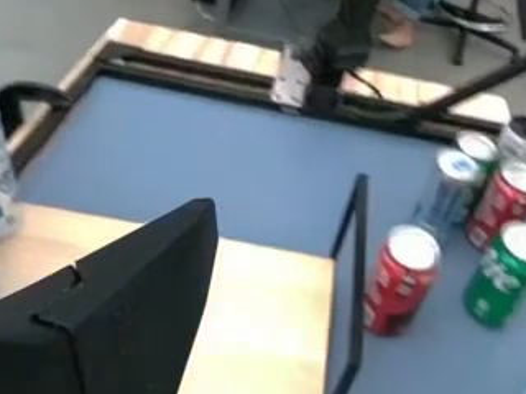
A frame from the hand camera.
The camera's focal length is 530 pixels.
The gripper's maximum opening is 100 mm. Is the red cola can at <411, 253> too wide to go between the fingers?
(A) Yes
(B) No
B
The red cola can at <411, 253> is the target. Which way does the green can at <502, 278> have to move in the image to reach it, right or left?
(A) left
(B) right
A
